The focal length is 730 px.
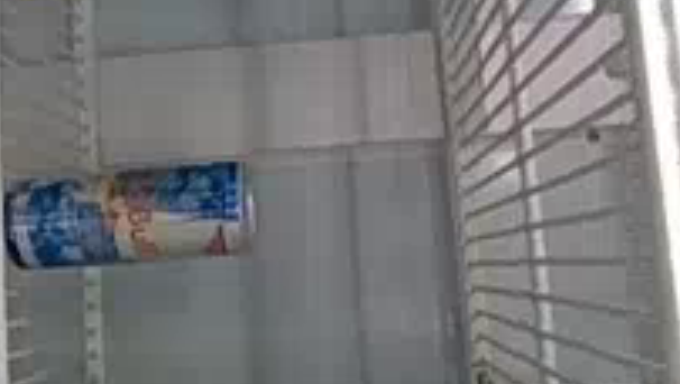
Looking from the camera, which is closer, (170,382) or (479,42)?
(479,42)

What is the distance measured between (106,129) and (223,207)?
0.707 feet

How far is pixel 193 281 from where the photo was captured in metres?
0.553

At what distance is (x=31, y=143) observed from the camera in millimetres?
531

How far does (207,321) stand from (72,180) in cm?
19.6

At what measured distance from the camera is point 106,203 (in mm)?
381

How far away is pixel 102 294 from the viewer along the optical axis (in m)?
0.546

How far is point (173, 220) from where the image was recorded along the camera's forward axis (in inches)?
15.03

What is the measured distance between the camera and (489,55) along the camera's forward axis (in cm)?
43.0

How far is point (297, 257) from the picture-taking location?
0.558 metres

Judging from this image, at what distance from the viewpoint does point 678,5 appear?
0.707ft

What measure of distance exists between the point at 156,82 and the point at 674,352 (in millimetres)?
440

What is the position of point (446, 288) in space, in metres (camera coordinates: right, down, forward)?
(0.077, 0.071, 0.555)

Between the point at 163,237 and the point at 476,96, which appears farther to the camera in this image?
the point at 476,96

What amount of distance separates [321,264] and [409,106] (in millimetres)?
136

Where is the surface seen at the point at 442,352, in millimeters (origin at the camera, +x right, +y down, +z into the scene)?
(74, 118, 549)

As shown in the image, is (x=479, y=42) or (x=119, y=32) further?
(x=119, y=32)

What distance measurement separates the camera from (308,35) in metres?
0.578

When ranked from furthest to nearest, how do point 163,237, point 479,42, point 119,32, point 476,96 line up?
point 119,32 > point 476,96 > point 479,42 > point 163,237

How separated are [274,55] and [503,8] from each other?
22.2cm

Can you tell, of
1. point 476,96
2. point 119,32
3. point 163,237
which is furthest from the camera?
point 119,32

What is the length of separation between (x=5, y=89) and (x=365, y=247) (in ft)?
0.968

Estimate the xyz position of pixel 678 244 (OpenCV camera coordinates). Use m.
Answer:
(0.092, 0.014, 0.209)
